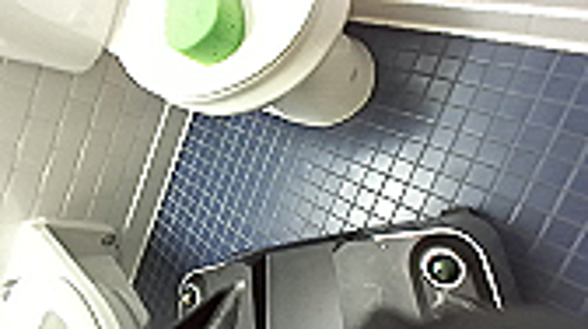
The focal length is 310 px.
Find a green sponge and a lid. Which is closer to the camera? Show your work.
Green sponge: pixel (204, 22), depth ≈ 42.2 cm
Lid: pixel (180, 78), depth ≈ 53.9 cm
Depths: 42.2 < 53.9
Answer: green sponge
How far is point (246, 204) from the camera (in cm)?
102.0
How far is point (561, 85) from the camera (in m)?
0.625
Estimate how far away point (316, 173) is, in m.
0.898
